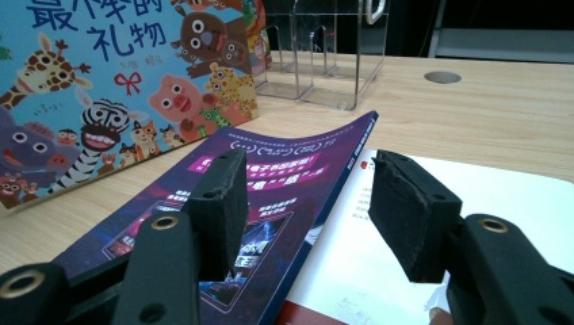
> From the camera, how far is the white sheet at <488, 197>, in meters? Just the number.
0.179
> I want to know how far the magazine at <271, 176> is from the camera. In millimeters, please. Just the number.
256
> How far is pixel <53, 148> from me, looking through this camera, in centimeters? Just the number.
26.7
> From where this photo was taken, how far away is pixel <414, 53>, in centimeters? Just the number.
172.9
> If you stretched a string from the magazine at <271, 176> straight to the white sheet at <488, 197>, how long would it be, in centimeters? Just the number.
15.7
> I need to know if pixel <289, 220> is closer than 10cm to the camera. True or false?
false
